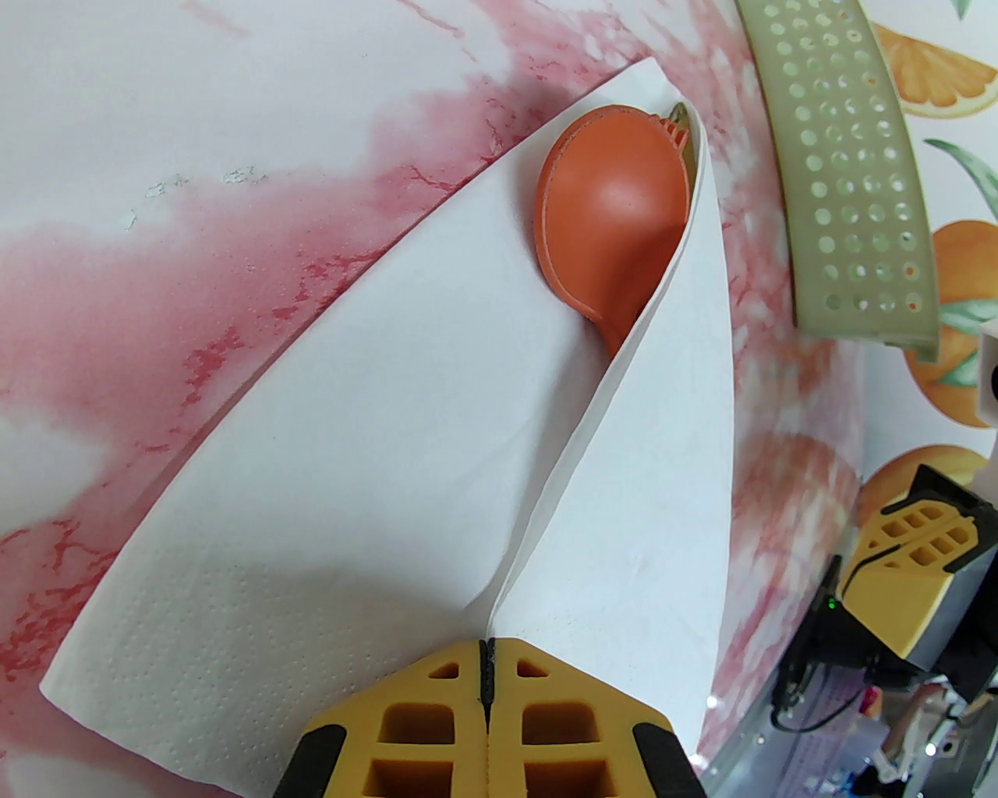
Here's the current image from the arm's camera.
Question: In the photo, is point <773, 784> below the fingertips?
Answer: Yep

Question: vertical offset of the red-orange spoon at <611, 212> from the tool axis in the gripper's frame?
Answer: 7.2 centimeters up

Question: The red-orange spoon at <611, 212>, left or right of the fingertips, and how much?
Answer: 3.1 centimeters to the right

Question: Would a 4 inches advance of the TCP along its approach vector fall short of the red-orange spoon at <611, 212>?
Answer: Nope

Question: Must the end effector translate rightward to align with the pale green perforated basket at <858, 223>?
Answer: Yep

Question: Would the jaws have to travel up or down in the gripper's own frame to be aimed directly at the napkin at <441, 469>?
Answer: Up

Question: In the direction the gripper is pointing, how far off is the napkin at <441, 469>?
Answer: 1.2 centimeters

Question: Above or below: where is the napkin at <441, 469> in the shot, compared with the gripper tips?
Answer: Above

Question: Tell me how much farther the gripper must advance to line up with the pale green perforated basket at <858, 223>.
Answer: 14.5 centimeters

